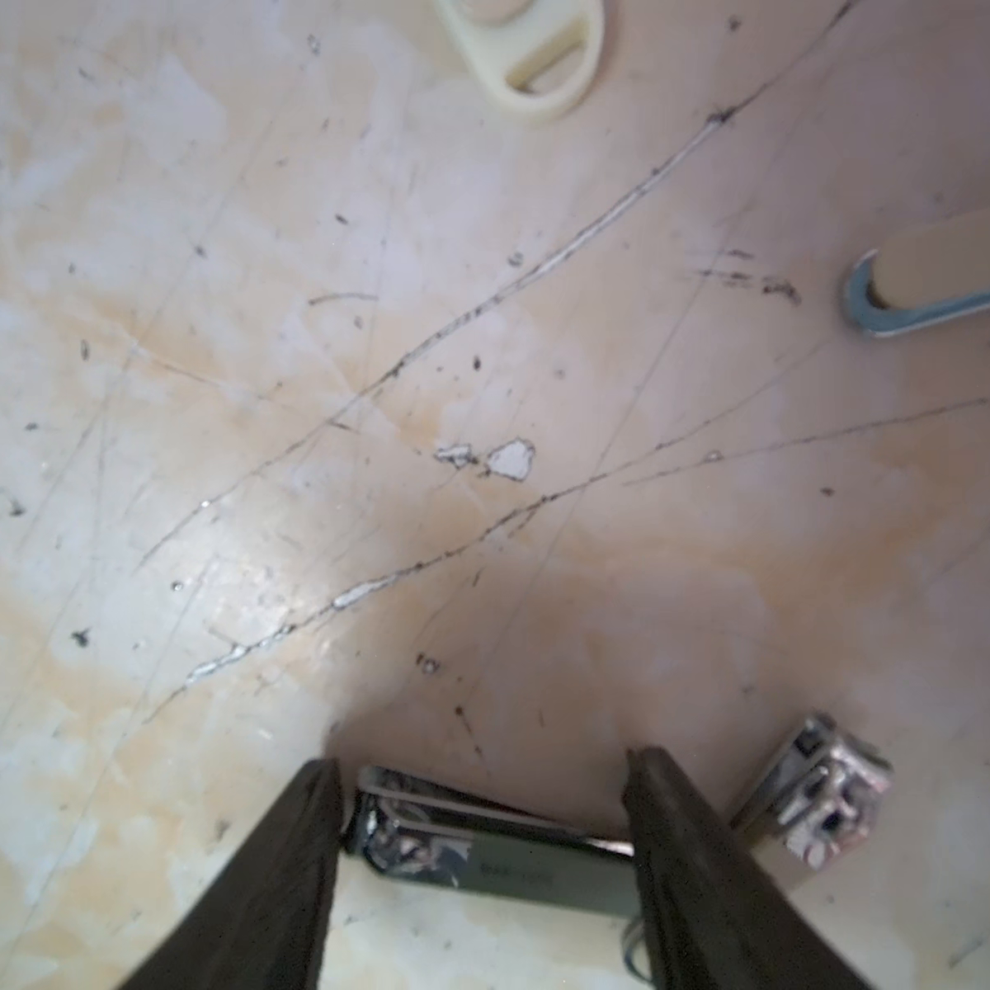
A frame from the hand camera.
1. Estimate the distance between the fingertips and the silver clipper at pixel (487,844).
0.6 centimeters
